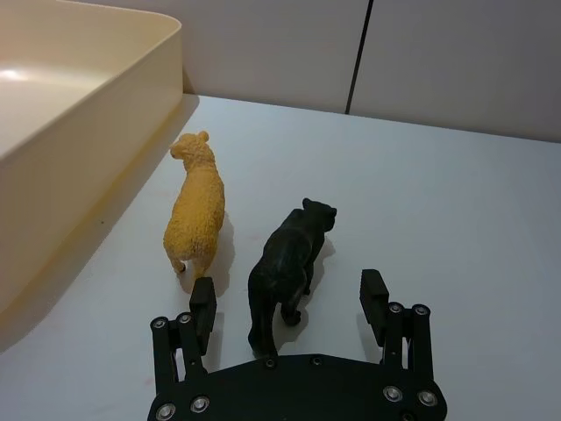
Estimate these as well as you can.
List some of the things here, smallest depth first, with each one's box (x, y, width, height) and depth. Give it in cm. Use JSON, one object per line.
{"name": "yellow sheep figurine", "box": [163, 131, 62, 149], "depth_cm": 17.7}
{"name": "beige plastic bin", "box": [0, 0, 182, 312], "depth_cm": 38.1}

